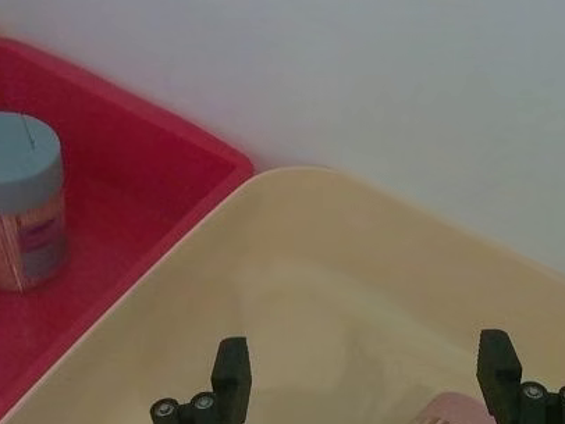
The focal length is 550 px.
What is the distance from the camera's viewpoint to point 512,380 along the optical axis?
147 mm

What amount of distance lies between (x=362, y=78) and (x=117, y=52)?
0.15 m

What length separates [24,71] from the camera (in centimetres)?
32.8

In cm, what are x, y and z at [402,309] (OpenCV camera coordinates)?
(7.2, 5.9, 32.2)

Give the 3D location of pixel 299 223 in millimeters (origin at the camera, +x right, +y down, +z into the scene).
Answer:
(11, 7, 317)

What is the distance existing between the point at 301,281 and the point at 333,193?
62 millimetres

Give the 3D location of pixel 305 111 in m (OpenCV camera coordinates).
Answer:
(0.013, -0.054, 0.297)

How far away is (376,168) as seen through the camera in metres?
0.30

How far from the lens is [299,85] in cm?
28.9

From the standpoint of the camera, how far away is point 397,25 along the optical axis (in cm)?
24.7

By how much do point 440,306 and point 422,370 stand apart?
0.126 feet

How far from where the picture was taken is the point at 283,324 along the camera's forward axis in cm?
30.8

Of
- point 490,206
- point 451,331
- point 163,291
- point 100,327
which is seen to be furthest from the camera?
point 451,331

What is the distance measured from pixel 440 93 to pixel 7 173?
0.20 metres

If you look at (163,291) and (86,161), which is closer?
(163,291)

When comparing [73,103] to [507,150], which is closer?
[507,150]

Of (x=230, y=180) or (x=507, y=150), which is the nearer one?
(x=507, y=150)

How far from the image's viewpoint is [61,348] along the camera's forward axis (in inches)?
8.11

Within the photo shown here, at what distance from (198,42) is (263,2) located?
0.05 m

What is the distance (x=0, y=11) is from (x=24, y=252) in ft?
0.53

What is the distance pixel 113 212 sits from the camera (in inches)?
13.24

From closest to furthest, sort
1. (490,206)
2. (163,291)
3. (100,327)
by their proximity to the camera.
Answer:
(100,327), (163,291), (490,206)

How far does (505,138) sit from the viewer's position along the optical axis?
0.828ft
